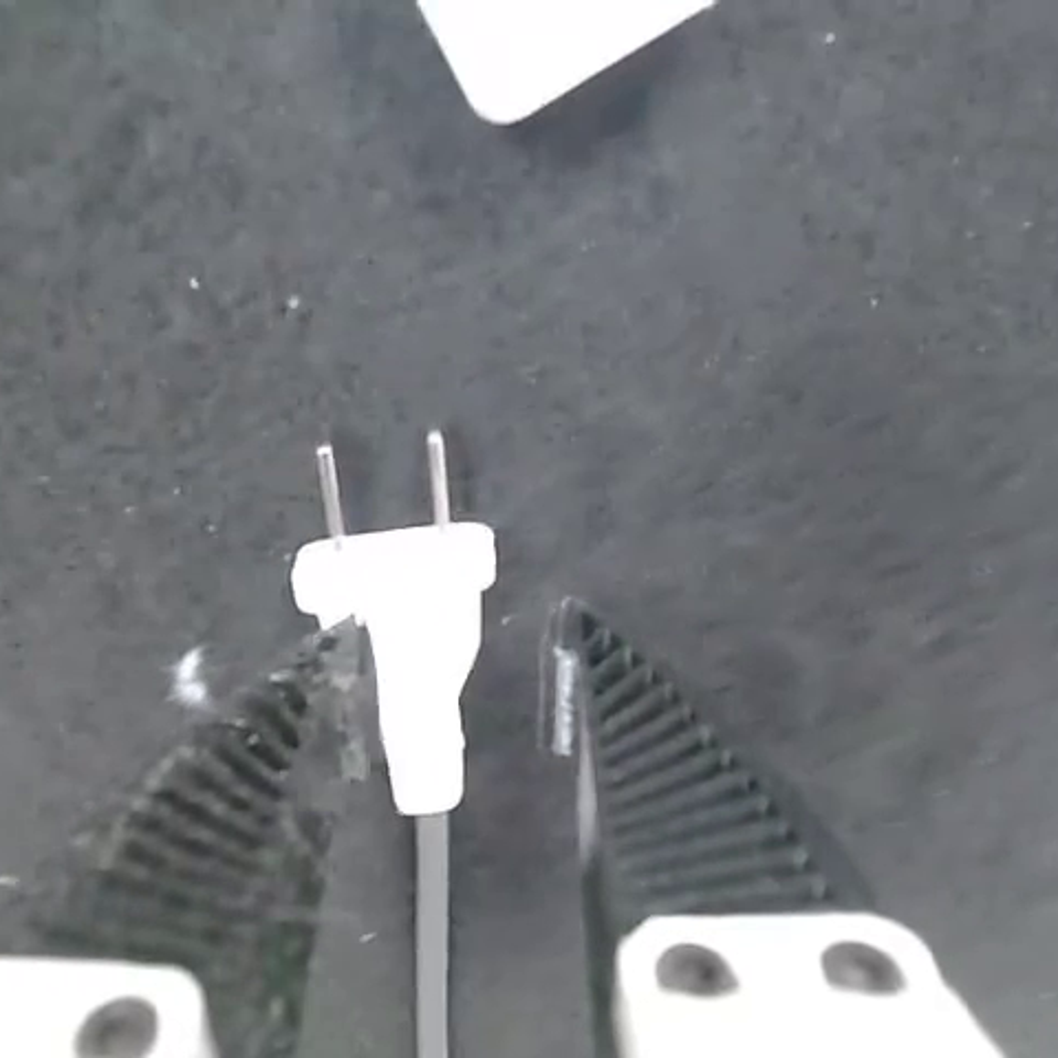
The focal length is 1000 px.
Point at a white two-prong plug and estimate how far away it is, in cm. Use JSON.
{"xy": [413, 583], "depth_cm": 11.5}
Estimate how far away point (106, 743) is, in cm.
12.9
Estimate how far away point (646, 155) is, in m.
0.117
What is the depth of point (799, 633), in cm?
14.0
